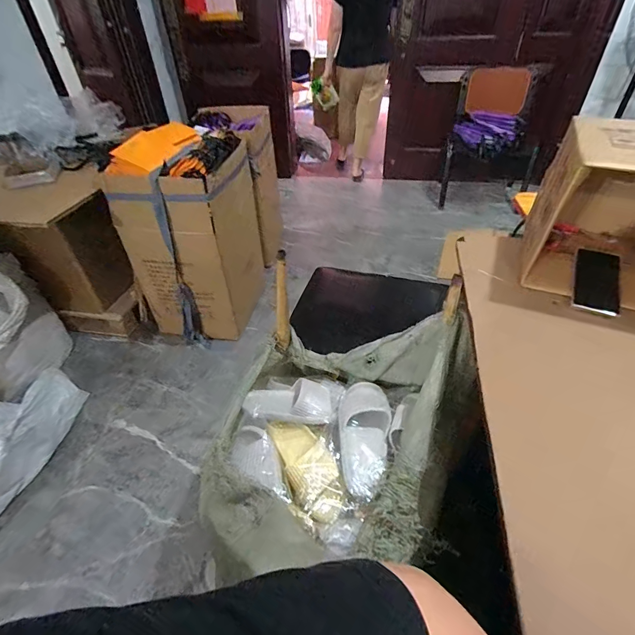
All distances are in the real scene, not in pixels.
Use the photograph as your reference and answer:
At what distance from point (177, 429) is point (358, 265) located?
1.272 m

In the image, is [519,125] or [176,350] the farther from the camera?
[519,125]

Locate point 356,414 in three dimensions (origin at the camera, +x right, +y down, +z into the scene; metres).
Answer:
(0.085, 0.212, 0.775)

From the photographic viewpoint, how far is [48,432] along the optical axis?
1178 mm

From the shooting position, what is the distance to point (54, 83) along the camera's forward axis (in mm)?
1551

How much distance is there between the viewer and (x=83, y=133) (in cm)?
138.8

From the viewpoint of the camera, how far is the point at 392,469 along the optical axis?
0.635 meters

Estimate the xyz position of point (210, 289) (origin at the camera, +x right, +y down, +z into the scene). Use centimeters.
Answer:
(-43.2, -11.4, 143.7)

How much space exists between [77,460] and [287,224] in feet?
5.928

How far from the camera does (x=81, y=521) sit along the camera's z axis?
1.099 metres

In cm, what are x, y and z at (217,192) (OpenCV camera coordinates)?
(-33.5, -42.0, 119.1)

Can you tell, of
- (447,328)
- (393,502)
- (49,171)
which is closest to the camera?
(393,502)

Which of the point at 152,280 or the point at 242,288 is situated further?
the point at 242,288

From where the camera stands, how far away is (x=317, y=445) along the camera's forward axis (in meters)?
0.749

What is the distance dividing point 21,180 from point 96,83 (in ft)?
4.402

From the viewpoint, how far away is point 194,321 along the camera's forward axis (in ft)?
4.961

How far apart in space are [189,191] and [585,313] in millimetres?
1100

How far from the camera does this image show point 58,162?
132.4cm

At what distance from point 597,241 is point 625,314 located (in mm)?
254

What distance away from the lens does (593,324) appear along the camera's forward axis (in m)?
0.655

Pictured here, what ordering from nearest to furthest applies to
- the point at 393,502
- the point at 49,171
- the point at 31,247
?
the point at 393,502 < the point at 31,247 < the point at 49,171

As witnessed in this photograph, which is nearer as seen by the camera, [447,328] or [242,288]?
[447,328]

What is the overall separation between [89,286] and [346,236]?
137.9 centimetres
